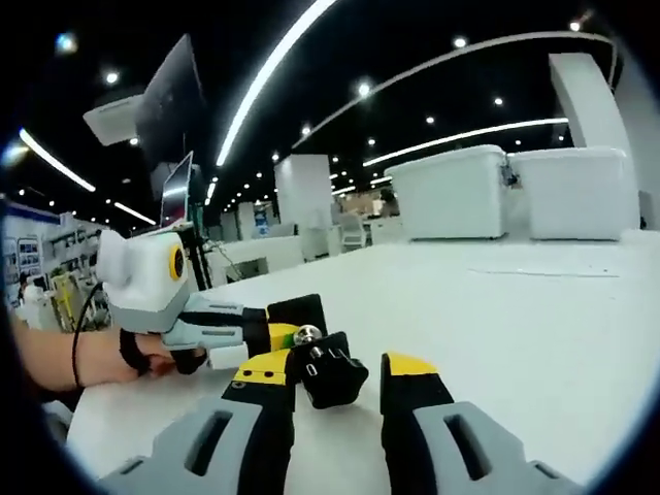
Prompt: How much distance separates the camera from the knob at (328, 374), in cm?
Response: I'd say 9.9 cm.

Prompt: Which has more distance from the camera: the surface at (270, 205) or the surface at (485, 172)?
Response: The surface at (270, 205) is further.

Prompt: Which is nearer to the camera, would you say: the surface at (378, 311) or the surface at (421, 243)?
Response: The surface at (378, 311) is closer to the camera.

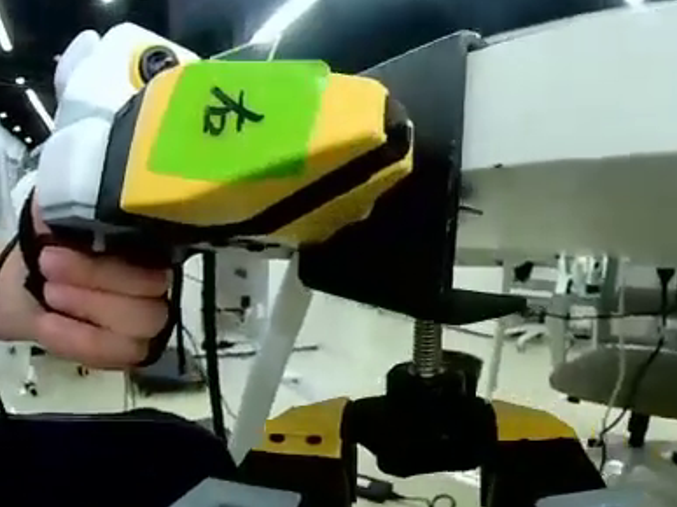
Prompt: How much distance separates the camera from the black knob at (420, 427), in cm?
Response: I'd say 9.1 cm.

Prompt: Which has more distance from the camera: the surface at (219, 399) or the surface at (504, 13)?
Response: The surface at (504, 13) is further.

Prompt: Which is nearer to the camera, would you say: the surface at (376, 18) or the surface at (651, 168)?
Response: The surface at (651, 168) is closer to the camera.

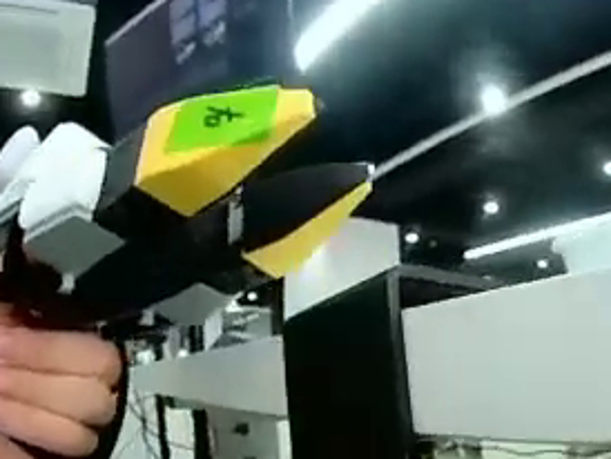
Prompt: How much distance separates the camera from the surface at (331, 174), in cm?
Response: I'd say 14.1 cm.

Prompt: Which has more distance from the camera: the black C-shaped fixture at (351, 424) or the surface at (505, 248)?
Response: The surface at (505, 248) is further.

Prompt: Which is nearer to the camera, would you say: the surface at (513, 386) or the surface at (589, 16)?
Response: The surface at (513, 386) is closer to the camera.

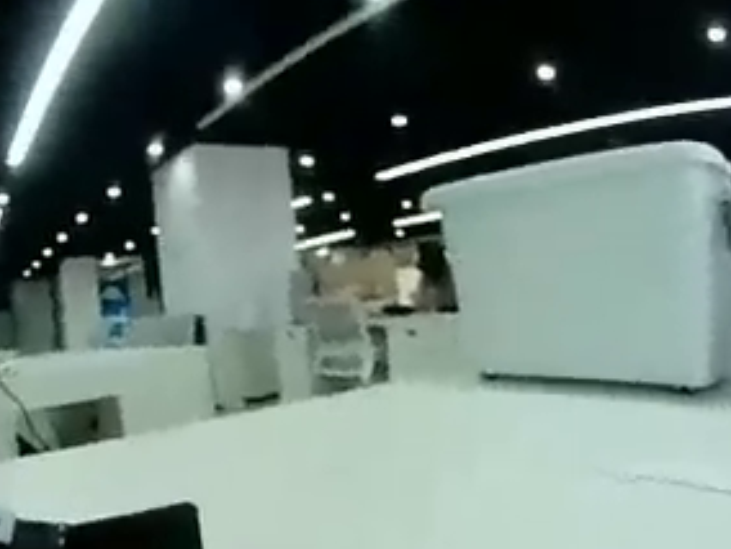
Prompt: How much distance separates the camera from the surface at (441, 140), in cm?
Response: I'd say 518.6 cm.

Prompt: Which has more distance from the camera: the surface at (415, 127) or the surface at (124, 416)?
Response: The surface at (415, 127) is further.

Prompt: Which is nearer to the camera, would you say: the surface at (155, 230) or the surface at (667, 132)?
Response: The surface at (667, 132) is closer to the camera.

